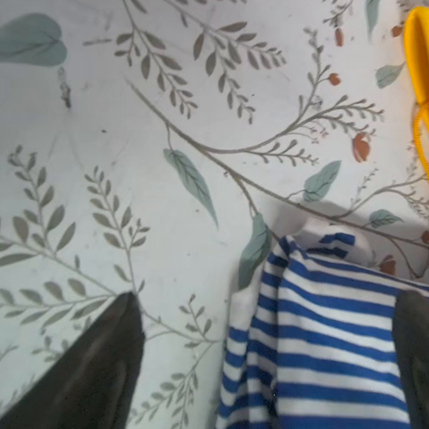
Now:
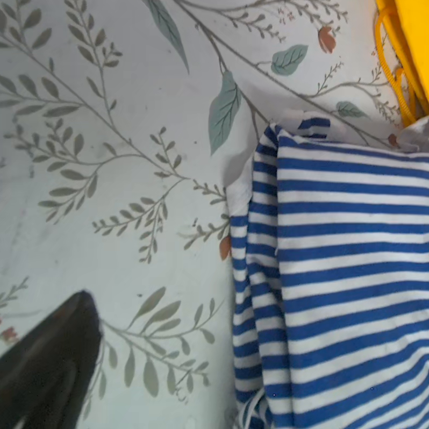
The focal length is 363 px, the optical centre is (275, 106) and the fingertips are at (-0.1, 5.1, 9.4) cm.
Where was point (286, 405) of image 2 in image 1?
out of view
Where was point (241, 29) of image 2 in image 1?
[271, 163]
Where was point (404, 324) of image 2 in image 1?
out of view
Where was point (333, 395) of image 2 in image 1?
out of view
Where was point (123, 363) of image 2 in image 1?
out of view
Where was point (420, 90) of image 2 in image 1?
out of view
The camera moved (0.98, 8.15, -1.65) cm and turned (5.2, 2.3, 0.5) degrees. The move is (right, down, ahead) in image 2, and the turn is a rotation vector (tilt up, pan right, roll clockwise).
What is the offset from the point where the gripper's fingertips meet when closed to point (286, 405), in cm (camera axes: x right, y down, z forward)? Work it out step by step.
Match in image 1: out of view, so can't triangulate
Depth: about 14.8 cm
Right of the camera: about 0.5 cm
Down from the camera: about 11.4 cm
From the fingertips = (right, down, depth) - fingertips = (0.5, 11.4, 14.8) - (-0.1, 5.1, 9.4) = (0.6, 6.3, 5.4) cm
Between the fingers? no
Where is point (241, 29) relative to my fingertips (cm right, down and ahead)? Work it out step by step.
Match in image 1: (271, 163)
Lens distortion: small
With the camera's turn undone = (271, 163) rotated by (-5.2, -2.3, -0.5) degrees = (257, 198)
Disparity in y = 198 - 29 = 169 px
Pixels from centre = 198 - 106 = 92 px
Depth = (focal length * move down - pixels from centre * move ahead) / disparity = (363 * 8.15 - 92 * (-1.65)) / 169 = (2958.45 - (-151.8)) / 169 = 3110.25 / 169 = 18.4 cm
Right of the camera: about -1.7 cm
Down from the camera: about -3.7 cm
From the fingertips = (right, down, depth) - fingertips = (-1.7, -3.7, 18.4) - (-0.1, 5.1, 9.4) = (-1.6, -8.8, 9.0) cm
Between the fingers? no
